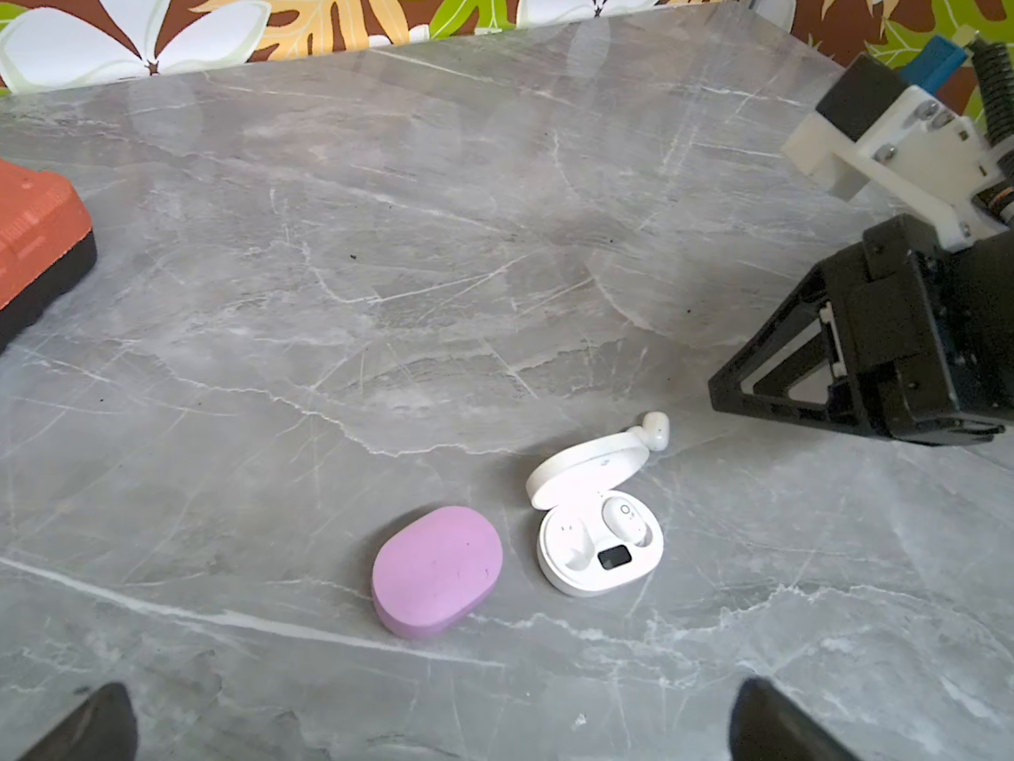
[request] I'm curious how wide the white charging case seen at (x=590, y=561) is.
[reply] Approximately 5.1cm.
[request] Find the distance between the lilac charging case seen at (x=443, y=557) and the camera.
[reply] The depth is 25.2cm.
[request] What distance is the white charging case seen at (x=590, y=561) from the camera at?
[reply] 26.8cm, roughly.
[request] Give me a length estimate for the lilac charging case seen at (x=443, y=557).
[reply] Looks like 6.0cm.
